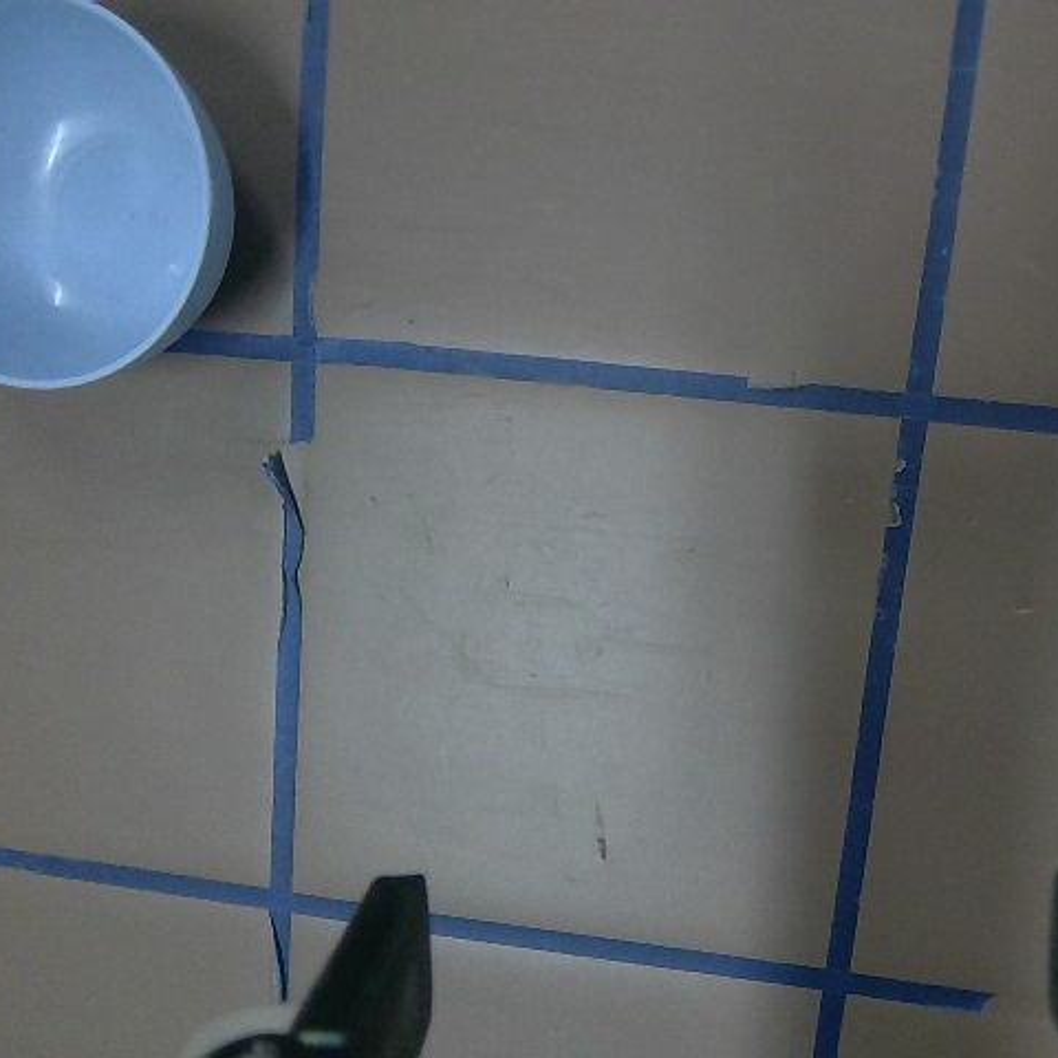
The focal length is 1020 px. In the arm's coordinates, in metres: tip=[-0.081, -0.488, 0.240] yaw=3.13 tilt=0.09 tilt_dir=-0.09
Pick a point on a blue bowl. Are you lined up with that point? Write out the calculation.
Blue bowl: at (54, 197)
Going straight down, the gripper lands at: (745, 611)
Offset right in the picture ~ -0.267 m
Offset up in the picture ~ 0.168 m
Picture right, in the arm's axes = (cos(yaw), sin(yaw)) = (cos(3.13), sin(3.13)) = (-1.000, 0.012)
Picture up, in the arm's axes = (-sin(yaw), cos(yaw)) = (-0.012, -1.000)
Move = offset right * picture right + offset up * picture up = -0.267 * (-1.000, 0.012) + 0.168 * (-0.012, -1.000) = (0.265, -0.171) m
Goal = tip + move = (-0.081, -0.488) + (0.265, -0.171) = (0.184, -0.659) m
Length of the move = sqrt(0.265**2 + (-0.171)**2) = 0.315 m
Lined up (within 0.02 m)? 0.315 >= 0.02, so no
